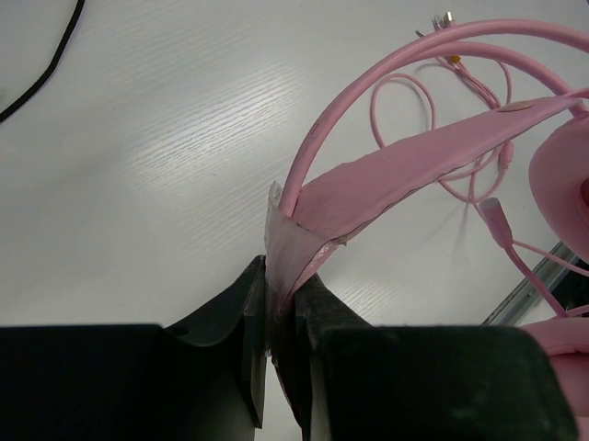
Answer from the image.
Question: what is distance of the spot at pixel (185, 50) to the camera
In millimeters, please. Answer in a sentence.
Answer: In this image, the depth of the spot at pixel (185, 50) is roughly 332 millimetres.

Question: Camera-to-spot at pixel (169, 137) range (millimeters)? Answer in a sentence.
Answer: The spot at pixel (169, 137) sits 319 millimetres from the camera.

Question: Guess how far the spot at pixel (208, 183) is from the lens. In millimeters, please. Answer in a sentence.
Answer: The range from the camera to the spot at pixel (208, 183) is 328 millimetres.

Question: From the spot at pixel (189, 169), how far is the spot at pixel (137, 174) (millimeters)? Answer in a sentence.
Answer: A string stretched from the spot at pixel (189, 169) to the spot at pixel (137, 174) would measure 43 millimetres.

Question: How far is the spot at pixel (137, 174) from me, looking through this camera (millimeters)? Answer in a sentence.
Answer: The depth at the spot at pixel (137, 174) is 307 millimetres.

Question: How far is the spot at pixel (162, 90) from me, looking through this camera (millimeters)? Answer in a sentence.
Answer: The estimated depth of the spot at pixel (162, 90) from the camera is 321 millimetres.

Question: depth of the spot at pixel (189, 169)
In millimeters, please. Answer in a sentence.
Answer: Looking through the camera, the spot at pixel (189, 169) is about 323 millimetres away.

